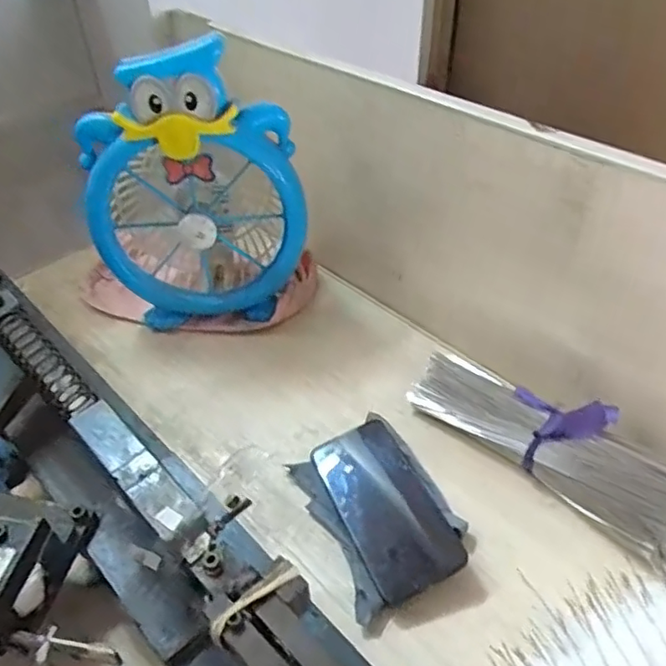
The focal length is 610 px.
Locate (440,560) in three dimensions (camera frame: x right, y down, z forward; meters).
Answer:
(0.086, 0.182, 0.486)

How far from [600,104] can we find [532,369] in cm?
149.2

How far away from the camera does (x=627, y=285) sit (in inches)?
19.56

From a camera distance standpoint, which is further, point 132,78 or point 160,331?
point 160,331

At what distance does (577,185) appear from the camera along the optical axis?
1.589 feet

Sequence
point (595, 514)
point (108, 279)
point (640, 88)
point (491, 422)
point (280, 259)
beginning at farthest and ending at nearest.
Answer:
point (640, 88) > point (108, 279) > point (280, 259) > point (491, 422) > point (595, 514)

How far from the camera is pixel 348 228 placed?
73.6 centimetres

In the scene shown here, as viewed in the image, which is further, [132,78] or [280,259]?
[280,259]

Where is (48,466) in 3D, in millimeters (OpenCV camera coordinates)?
(-272, 128, 583)

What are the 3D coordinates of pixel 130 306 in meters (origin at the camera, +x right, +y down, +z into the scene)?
(-0.257, -0.034, 0.776)

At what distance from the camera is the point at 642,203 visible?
0.453 metres

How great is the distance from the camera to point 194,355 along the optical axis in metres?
0.683

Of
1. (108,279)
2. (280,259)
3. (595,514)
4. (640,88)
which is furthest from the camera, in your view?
(640,88)

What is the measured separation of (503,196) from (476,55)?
131.2cm

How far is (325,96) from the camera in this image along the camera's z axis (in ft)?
2.068

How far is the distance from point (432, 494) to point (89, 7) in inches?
36.17

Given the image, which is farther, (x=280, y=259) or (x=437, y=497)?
(x=280, y=259)

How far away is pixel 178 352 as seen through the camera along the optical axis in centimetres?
69.6

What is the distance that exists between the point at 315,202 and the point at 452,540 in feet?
1.401

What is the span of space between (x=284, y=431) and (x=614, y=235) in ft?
1.145

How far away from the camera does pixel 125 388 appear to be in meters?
0.694

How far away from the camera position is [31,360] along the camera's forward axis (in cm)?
48.4

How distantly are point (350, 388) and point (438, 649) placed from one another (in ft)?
0.872
